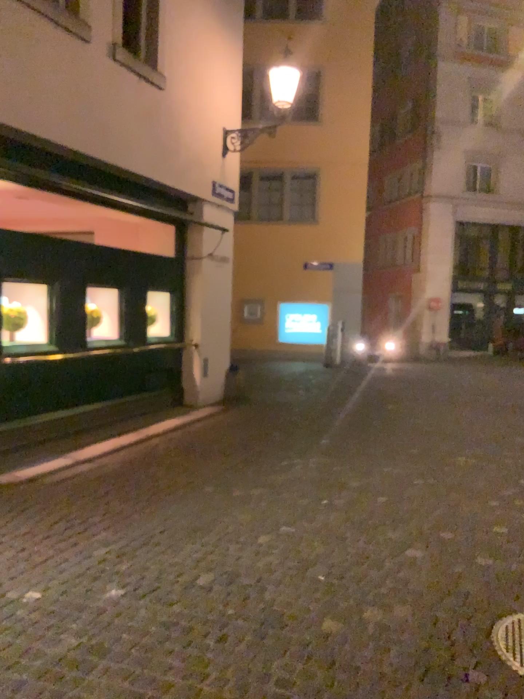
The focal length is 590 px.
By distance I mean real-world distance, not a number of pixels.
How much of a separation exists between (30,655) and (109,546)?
1170 millimetres

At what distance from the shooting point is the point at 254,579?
129 inches

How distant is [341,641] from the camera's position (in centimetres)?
269

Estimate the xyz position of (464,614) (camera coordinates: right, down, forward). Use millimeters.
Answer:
(1025, 1375, 2973)

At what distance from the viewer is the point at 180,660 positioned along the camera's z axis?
2527 mm

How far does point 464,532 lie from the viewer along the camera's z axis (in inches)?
157

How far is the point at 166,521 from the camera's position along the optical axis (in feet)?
13.8

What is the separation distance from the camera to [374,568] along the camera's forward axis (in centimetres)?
344

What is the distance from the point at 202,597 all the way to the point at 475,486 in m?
2.81

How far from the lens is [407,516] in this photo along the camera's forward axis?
428 centimetres

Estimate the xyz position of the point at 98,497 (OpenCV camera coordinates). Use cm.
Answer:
(-130, 124, 470)

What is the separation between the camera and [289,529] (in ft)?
13.2

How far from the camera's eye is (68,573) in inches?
133

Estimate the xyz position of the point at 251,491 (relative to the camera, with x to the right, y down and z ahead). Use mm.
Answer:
(-81, 1236, 4867)
